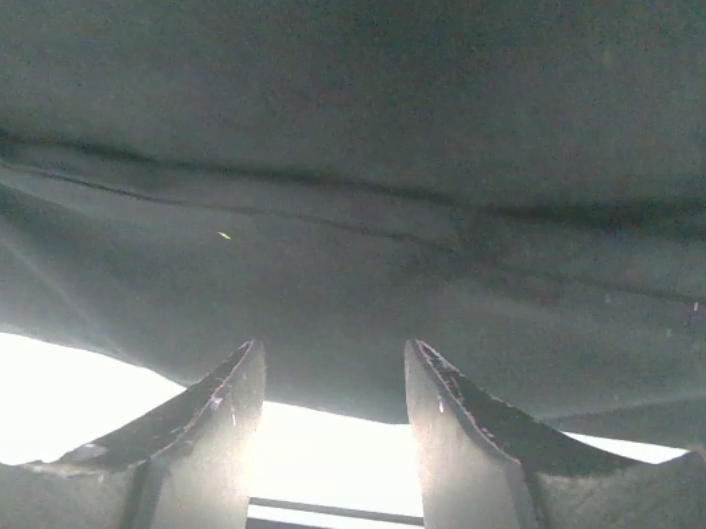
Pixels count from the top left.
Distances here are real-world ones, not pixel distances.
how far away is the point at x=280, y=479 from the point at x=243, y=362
It comes to 20.4 centimeters.
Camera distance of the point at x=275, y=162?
It's roughly 19.2 centimeters from the lens.
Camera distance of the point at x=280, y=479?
29.5 centimeters, roughly.
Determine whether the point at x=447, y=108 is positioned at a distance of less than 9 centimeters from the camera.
No.
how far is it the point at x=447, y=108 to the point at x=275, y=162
6.4 centimeters or so.
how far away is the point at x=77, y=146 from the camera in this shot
Close to 20.5 centimeters.
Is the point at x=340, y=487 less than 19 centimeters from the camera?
No.
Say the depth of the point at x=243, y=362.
The point at x=243, y=362 sits about 12.0 centimeters away.
